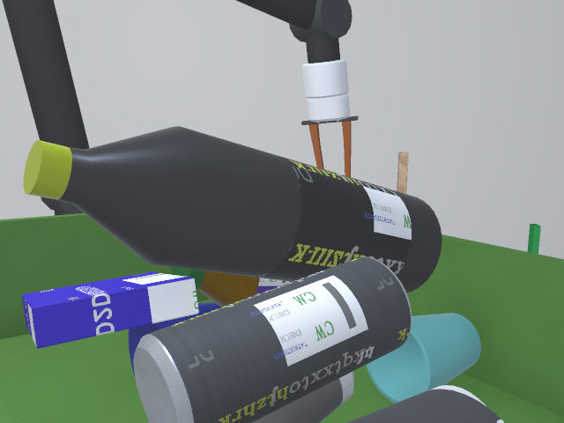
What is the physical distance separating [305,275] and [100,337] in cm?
27.0

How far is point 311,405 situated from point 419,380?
0.636ft

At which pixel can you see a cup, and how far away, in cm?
(441,349), 42.2 cm

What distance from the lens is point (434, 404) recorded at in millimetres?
222

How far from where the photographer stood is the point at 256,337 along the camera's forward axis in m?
0.24

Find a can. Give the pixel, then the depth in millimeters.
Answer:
[272, 345], 242 millimeters

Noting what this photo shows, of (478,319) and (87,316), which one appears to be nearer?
(87,316)

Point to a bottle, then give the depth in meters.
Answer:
(235, 207), 0.334 meters

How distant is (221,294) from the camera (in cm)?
43.6

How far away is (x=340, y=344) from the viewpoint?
260mm

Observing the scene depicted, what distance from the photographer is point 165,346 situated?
8.96 inches

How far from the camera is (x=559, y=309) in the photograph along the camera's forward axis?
0.42 metres

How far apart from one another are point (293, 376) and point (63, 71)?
544 millimetres

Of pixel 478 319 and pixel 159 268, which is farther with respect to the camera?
pixel 159 268

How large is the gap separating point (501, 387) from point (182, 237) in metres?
0.31

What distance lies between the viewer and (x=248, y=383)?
0.763ft

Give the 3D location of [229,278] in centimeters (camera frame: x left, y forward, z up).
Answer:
(4.0, 43.1, -5.1)

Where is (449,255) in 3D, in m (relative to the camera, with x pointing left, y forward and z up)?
(-0.148, 0.496, -0.039)

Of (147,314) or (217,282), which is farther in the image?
(217,282)

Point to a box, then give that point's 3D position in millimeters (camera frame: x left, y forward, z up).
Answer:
(107,307), at (102, 327, -56)

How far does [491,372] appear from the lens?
1.545 ft
